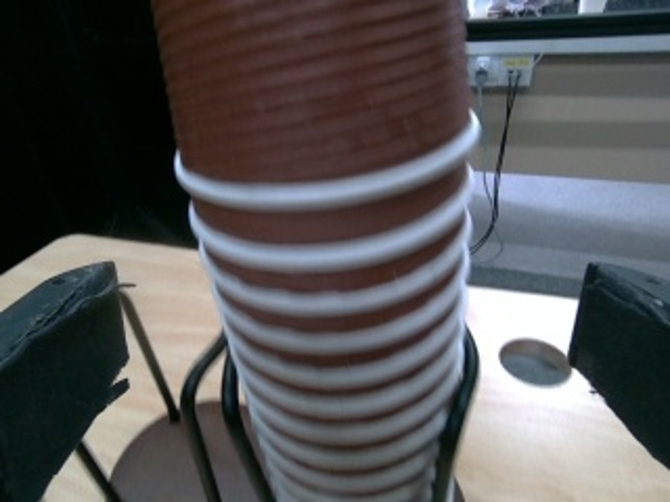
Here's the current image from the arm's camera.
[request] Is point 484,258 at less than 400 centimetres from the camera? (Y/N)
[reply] Y.
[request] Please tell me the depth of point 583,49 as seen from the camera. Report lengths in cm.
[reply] About 118.9 centimetres.
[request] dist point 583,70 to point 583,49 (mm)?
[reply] approx 54 millimetres
